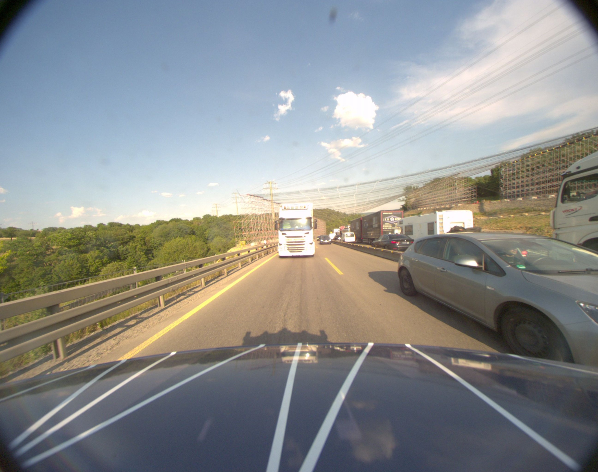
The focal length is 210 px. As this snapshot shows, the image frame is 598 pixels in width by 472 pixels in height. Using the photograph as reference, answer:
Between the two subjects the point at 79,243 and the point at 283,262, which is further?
the point at 79,243

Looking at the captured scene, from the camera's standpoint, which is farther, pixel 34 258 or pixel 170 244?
pixel 34 258

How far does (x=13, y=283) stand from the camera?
198 feet

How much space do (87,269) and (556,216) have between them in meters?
106

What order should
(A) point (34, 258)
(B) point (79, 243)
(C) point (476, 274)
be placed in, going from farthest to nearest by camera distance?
1. (B) point (79, 243)
2. (A) point (34, 258)
3. (C) point (476, 274)

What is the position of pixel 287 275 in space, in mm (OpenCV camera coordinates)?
(-533, 1557, 8666)

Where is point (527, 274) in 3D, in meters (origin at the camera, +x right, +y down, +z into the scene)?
(3.47, 0.55, 3.22)

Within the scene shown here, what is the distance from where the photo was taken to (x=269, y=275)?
29.4 ft

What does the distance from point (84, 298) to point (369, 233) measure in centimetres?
2741

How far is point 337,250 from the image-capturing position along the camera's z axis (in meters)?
20.8

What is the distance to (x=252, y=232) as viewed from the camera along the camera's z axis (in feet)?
235

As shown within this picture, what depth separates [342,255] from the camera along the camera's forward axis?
16044mm

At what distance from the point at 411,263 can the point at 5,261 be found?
10446 centimetres

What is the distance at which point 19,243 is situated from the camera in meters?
68.0

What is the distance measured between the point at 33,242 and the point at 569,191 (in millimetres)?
115251

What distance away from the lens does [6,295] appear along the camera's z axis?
5719 cm

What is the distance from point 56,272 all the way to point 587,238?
10564cm

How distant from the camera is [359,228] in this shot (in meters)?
33.0

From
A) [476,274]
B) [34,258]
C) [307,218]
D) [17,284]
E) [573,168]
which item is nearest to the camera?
[476,274]

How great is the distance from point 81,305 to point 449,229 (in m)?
16.3

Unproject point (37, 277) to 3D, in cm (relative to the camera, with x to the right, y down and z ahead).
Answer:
(-7858, 1180, 6291)

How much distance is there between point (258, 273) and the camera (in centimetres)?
934

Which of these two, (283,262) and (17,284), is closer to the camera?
(283,262)
